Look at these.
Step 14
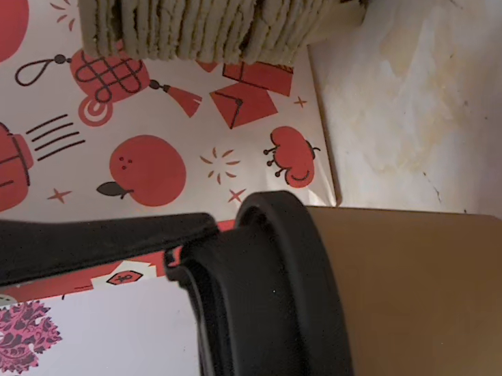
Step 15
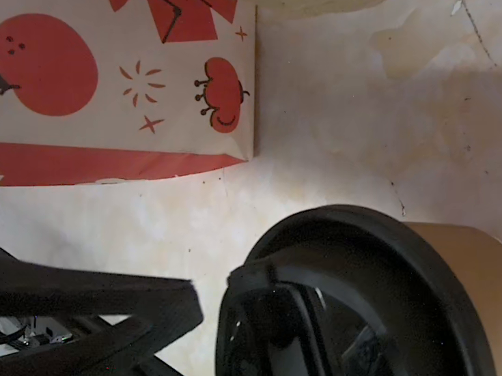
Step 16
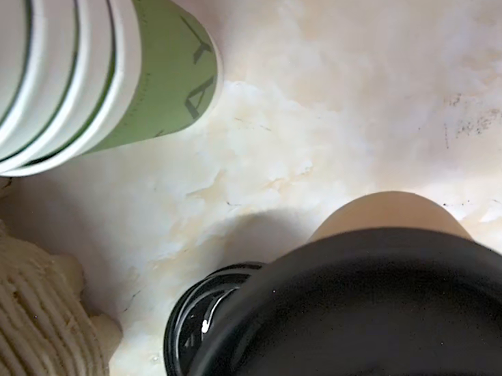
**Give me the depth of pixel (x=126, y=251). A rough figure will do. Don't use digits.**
Thirty-one centimetres

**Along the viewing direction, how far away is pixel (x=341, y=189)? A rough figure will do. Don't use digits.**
Twenty-six centimetres

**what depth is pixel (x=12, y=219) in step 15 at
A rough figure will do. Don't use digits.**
Sixty-three centimetres

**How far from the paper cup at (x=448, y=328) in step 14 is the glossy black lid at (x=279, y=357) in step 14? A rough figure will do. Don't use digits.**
Four centimetres

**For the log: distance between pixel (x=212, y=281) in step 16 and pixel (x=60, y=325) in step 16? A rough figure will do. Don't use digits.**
Seven centimetres

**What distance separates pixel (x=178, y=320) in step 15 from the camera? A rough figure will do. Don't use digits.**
Fifteen centimetres

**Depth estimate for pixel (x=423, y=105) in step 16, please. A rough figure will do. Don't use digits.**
Twenty-four centimetres

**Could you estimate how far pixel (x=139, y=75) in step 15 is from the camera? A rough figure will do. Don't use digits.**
Twenty-five centimetres

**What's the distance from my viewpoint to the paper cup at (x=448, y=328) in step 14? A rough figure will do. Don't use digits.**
Eleven centimetres

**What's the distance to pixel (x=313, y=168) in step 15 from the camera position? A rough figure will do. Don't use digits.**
Twenty-six centimetres

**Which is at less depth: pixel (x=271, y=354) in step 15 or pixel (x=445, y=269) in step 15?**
Pixel (x=445, y=269) in step 15

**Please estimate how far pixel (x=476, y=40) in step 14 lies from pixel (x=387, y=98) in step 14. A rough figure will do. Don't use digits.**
Seven centimetres

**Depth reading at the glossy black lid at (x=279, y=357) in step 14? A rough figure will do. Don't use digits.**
Ten centimetres

